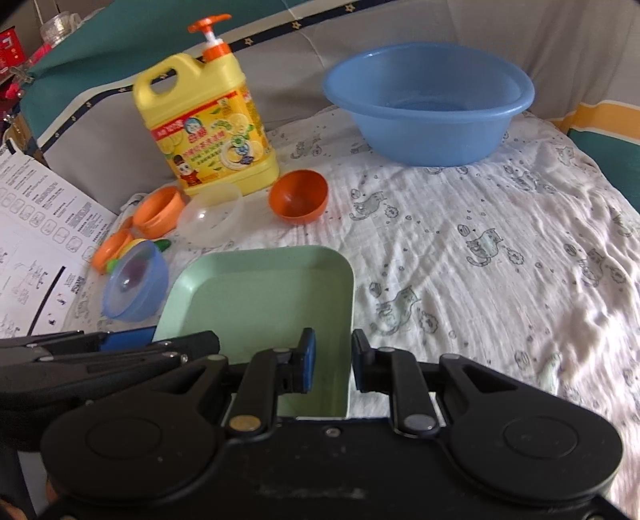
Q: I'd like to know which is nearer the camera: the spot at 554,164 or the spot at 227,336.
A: spot at 227,336
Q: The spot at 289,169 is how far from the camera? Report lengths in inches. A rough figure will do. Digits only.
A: 16
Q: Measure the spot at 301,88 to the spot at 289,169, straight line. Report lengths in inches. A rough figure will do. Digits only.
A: 6
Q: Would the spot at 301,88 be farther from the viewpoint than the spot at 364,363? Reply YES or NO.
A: YES
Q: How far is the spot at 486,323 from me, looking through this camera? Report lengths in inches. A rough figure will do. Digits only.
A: 8
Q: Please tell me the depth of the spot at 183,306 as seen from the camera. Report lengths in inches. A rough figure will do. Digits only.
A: 7
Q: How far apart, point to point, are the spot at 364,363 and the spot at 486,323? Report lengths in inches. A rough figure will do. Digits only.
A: 6
